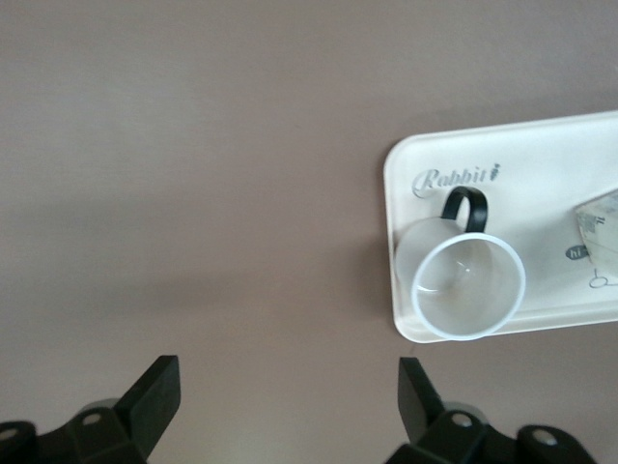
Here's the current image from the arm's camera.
[INFO] TCP delta to the tray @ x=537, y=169: 23 cm to the right, 11 cm up and 22 cm forward
[INFO] TCP approach distance the cup: 23 cm
[INFO] the cup sideways correction: 17 cm to the right
